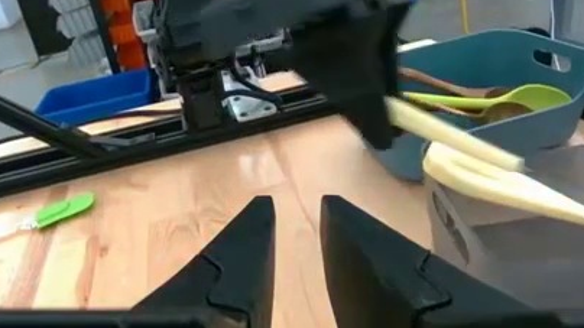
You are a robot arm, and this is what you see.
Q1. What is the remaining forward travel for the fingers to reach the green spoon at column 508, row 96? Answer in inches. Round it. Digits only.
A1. 13

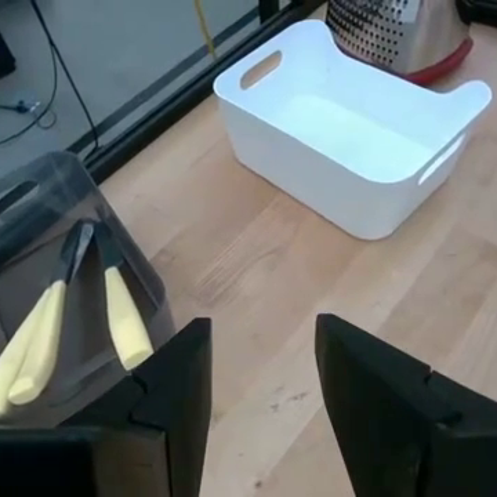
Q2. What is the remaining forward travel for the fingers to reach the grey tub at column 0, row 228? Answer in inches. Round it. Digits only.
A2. 11

